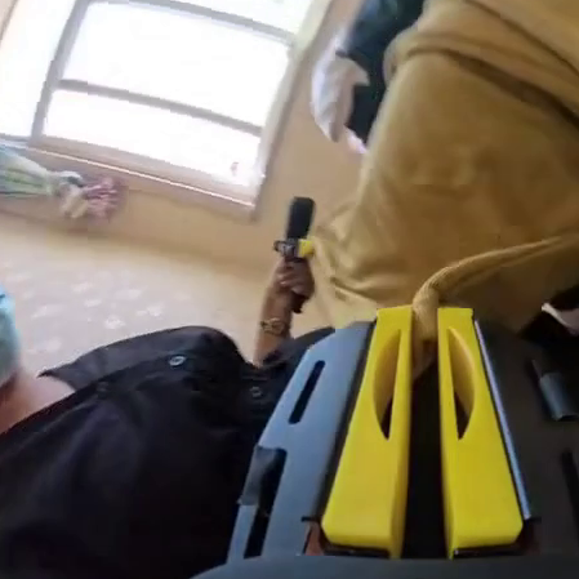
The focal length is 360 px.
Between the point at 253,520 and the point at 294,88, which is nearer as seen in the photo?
the point at 253,520

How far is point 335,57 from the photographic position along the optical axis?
0.775 m

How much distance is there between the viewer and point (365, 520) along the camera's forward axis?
0.188 feet

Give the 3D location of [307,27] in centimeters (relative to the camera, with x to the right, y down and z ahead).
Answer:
(-1.1, -128.3, 157.4)

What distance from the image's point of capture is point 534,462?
0.178ft

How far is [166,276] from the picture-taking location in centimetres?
152.1

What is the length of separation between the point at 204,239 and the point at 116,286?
606 mm

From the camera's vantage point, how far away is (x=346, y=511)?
6.0 cm

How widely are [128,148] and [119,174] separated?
8.97 inches

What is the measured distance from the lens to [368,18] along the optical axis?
665 millimetres

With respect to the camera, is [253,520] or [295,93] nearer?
[253,520]

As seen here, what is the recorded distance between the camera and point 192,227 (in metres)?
1.801

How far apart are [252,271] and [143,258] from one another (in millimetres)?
531

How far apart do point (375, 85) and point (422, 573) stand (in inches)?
35.36

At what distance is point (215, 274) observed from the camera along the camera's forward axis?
1704 millimetres

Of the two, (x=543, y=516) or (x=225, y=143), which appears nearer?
(x=543, y=516)

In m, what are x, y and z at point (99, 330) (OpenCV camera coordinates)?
(-0.545, 0.102, 0.994)

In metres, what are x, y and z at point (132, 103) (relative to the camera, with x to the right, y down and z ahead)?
(-0.883, -0.945, 1.767)

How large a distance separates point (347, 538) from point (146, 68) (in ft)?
7.169

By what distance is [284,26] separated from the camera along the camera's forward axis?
1641 millimetres
